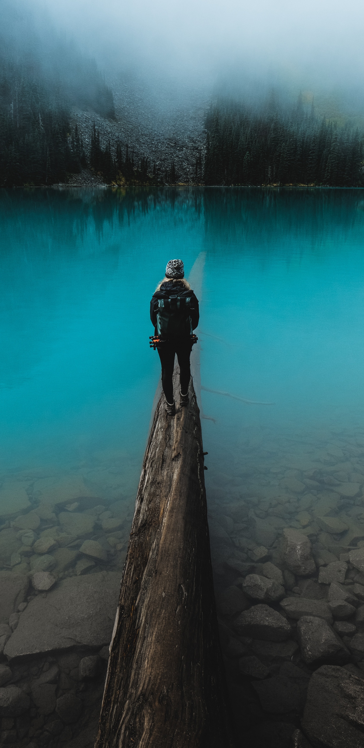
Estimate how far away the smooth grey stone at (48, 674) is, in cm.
378.3
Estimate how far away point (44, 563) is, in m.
5.01
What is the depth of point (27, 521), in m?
5.68
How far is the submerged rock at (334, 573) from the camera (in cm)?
473.8
